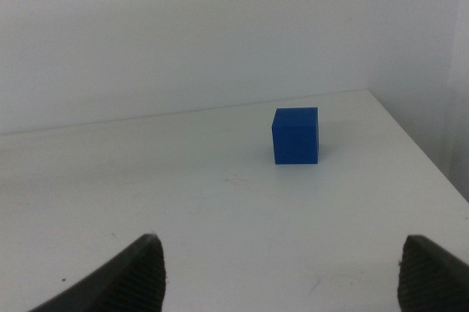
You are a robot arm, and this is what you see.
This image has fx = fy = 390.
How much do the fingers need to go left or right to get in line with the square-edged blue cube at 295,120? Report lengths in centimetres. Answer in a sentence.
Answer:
For the fingers to line up with the square-edged blue cube at 295,120, the hand should shift 3.1 cm to the right.
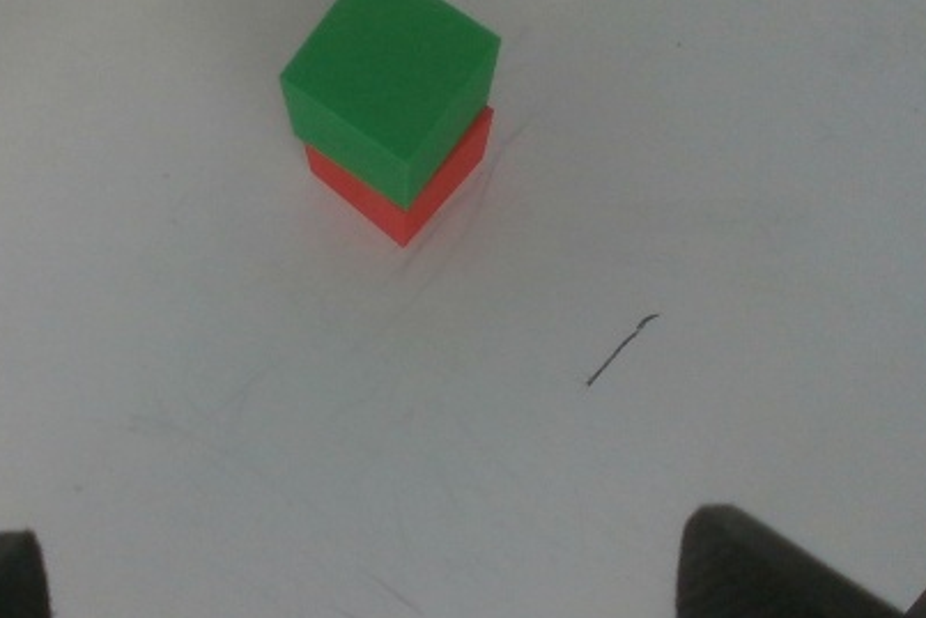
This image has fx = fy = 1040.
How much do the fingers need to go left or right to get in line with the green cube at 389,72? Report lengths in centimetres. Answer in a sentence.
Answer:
For the fingers to line up with the green cube at 389,72, the hand should shift 1.2 cm to the right.
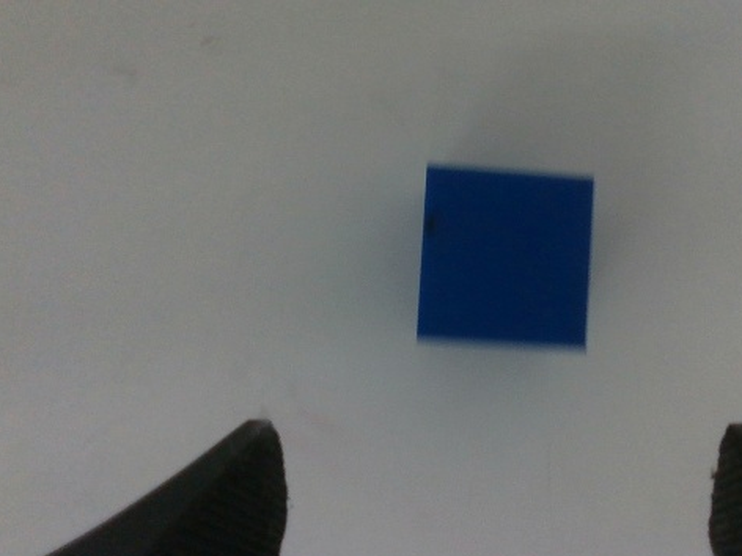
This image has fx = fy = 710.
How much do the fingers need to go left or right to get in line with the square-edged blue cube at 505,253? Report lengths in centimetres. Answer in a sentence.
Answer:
For the fingers to line up with the square-edged blue cube at 505,253, the hand should shift 0.7 cm to the right.
